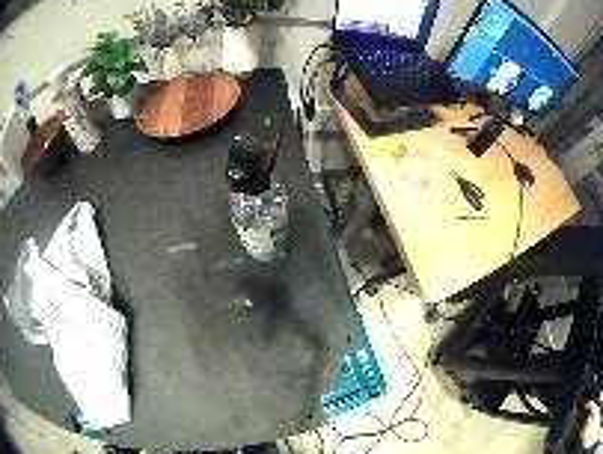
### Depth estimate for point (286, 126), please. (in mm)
510

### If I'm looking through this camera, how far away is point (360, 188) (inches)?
27.8

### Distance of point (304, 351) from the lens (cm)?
30.9

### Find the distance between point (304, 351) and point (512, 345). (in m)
1.278

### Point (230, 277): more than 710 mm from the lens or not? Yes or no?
No

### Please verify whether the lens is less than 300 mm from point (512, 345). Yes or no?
No

